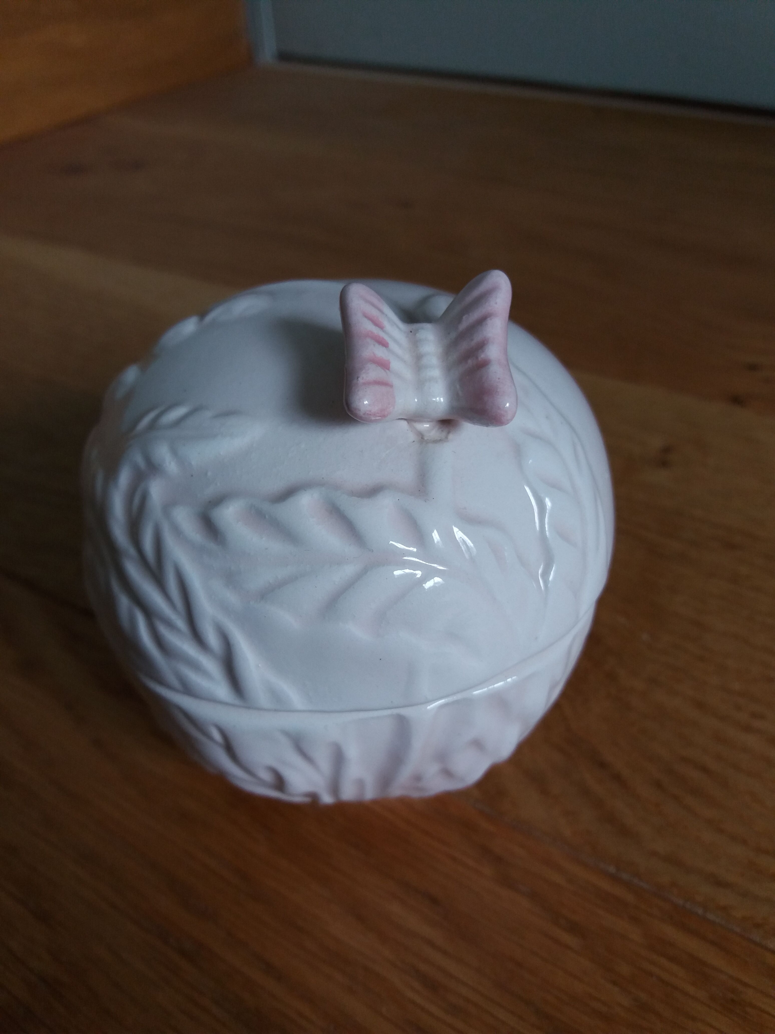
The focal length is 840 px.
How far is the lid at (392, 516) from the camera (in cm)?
16.9
